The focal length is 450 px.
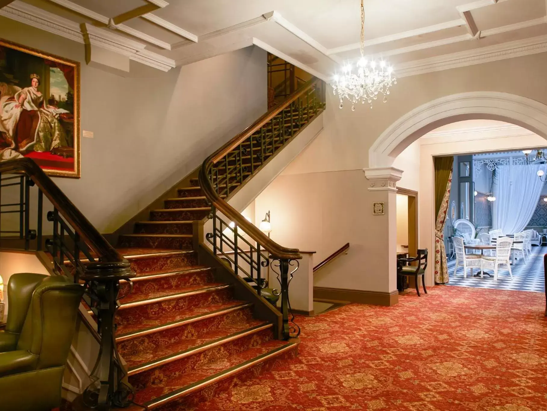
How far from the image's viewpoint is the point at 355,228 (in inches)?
307

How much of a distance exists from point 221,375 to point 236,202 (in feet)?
10.2

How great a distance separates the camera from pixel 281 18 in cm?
545

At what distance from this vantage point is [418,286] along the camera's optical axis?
9.69 metres

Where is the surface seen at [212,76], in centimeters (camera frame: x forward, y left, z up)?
(796, 109, 229)

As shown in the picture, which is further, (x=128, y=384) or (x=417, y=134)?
(x=417, y=134)

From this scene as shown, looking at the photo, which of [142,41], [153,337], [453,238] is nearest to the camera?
[153,337]

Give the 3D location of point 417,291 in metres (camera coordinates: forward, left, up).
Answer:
(8.43, -2.73, -1.62)

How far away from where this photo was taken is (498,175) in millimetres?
17528

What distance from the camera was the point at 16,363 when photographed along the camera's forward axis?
2804mm

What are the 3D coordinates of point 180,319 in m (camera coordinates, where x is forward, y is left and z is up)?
(4.14, 0.86, -1.06)

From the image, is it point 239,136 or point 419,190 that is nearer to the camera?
point 239,136

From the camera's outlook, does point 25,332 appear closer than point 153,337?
Yes

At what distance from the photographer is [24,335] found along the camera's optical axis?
304 cm

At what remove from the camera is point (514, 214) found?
17178 millimetres

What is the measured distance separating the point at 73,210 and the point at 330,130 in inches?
216

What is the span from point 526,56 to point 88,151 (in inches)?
244

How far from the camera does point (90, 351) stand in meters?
3.27

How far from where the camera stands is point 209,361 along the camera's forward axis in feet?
13.0

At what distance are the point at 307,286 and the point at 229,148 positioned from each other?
2339mm

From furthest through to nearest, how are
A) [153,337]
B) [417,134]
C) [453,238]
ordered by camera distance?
1. [453,238]
2. [417,134]
3. [153,337]

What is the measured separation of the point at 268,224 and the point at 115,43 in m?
3.88

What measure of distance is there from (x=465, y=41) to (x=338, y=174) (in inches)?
114
